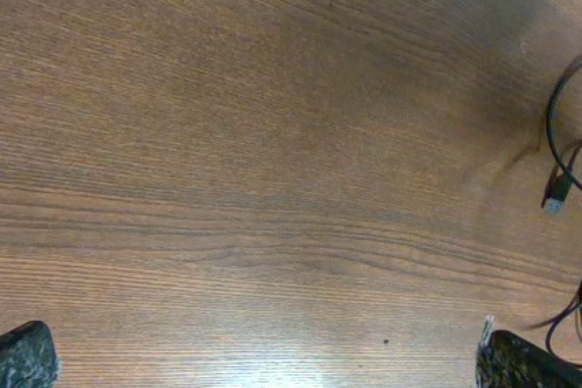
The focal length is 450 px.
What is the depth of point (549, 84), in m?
0.430
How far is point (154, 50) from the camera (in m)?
0.255
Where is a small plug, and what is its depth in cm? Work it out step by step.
Pixel: (559, 191)
Opposite edges: (548, 211), (566, 175)
Span in pixels = √((566 − 548)² + (211 − 175)²) = 40 px
True span ≈ 4.2 cm
Distance = focal length × true span / span in pixels = 450 × 4.2 / 40 = 47.2 cm
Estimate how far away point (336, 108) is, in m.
0.317
